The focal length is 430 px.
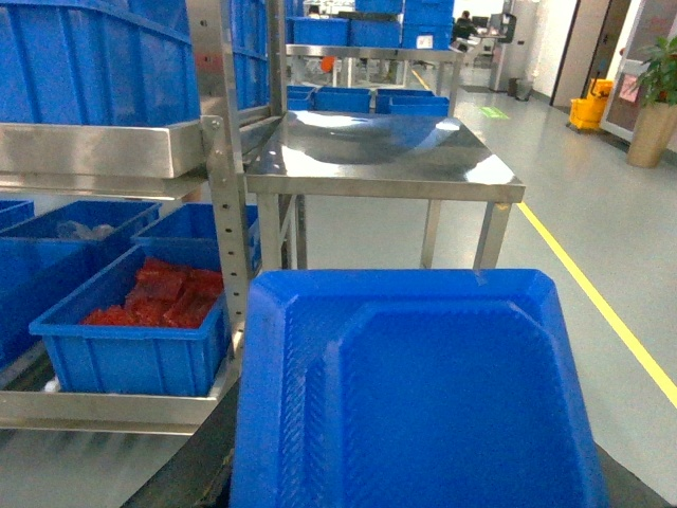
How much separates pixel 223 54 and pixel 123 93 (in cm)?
16.0

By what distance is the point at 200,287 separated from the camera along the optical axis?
3.823 feet

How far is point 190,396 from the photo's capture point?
90.9 centimetres

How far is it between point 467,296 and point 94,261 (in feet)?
4.757

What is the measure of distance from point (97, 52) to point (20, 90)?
115 millimetres

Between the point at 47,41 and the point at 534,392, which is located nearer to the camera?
the point at 534,392

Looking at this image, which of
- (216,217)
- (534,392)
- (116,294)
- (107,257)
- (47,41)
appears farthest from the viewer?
(107,257)

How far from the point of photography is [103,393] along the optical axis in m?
0.887

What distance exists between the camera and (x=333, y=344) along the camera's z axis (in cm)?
6.5

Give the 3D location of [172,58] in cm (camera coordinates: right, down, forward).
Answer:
(-32.5, -38.3, 78.7)

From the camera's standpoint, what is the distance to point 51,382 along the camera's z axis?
36.48 inches

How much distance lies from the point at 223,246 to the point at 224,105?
26.4 cm

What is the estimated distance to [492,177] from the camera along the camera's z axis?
2.870ft

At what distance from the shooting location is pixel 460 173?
0.888 meters

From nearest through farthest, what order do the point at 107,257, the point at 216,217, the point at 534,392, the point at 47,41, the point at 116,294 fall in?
the point at 534,392, the point at 47,41, the point at 216,217, the point at 116,294, the point at 107,257

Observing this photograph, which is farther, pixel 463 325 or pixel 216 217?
pixel 216 217

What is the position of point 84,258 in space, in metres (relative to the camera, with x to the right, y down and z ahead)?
(-0.767, -0.019, 1.236)

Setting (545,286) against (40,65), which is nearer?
(545,286)

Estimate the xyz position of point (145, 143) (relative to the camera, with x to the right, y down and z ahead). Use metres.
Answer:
(-0.282, -0.170, 0.592)

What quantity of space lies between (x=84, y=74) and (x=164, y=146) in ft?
0.438

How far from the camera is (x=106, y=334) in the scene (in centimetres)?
83.1

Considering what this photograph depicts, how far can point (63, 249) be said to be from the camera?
1.234m

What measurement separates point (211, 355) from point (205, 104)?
0.506 m
